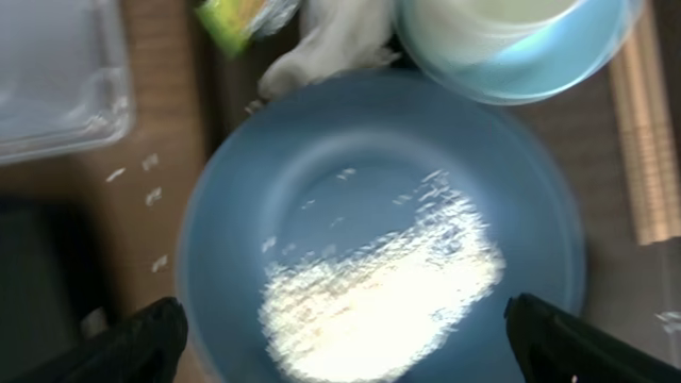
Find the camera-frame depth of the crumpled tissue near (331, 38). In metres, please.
Depth: 0.173 m.
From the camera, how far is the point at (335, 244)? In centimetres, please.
The point at (335, 244) sits about 21.9 cm away.
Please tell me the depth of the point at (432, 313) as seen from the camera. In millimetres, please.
It's 218 mm away.
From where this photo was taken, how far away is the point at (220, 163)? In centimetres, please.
Maybe 17.5 cm.
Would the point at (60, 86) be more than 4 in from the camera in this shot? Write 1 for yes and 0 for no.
1
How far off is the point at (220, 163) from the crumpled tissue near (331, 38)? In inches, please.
My estimate is 3.3 in.
